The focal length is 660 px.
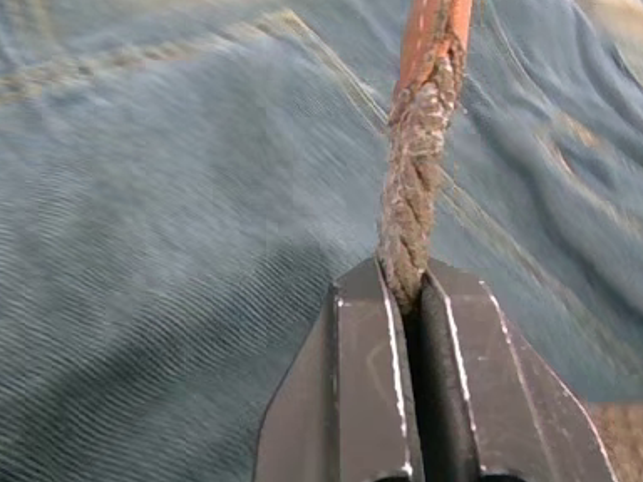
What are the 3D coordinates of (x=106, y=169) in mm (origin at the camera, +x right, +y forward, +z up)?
(-49, 152, 16)

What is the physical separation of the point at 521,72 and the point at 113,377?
0.199m

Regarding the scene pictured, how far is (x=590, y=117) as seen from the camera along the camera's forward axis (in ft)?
0.823

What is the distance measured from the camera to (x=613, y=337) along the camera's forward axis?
174 millimetres

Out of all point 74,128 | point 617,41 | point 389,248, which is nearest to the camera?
point 389,248

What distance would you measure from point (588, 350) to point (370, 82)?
0.106 meters

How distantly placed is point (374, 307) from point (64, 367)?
0.068 m

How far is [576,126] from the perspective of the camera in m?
0.242

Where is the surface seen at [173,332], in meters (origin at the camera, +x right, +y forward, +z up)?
(-0.029, 0.129, -0.018)

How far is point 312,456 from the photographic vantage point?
6.1cm

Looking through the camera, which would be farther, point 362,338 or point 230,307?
point 230,307

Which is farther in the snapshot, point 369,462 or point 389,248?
point 389,248

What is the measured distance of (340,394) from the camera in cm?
6.5

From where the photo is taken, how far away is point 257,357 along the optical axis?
13.2cm

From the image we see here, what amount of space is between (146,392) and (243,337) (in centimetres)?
2.2

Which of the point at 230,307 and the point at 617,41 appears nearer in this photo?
the point at 230,307

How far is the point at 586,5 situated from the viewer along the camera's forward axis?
339 millimetres

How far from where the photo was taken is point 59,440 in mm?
111

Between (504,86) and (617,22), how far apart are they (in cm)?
14.0

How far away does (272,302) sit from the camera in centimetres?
14.2

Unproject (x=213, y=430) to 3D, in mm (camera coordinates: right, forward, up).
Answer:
(-19, 120, -34)

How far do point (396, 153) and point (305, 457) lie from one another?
0.046m

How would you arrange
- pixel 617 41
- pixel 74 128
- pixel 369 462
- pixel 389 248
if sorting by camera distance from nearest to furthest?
pixel 369 462 → pixel 389 248 → pixel 74 128 → pixel 617 41
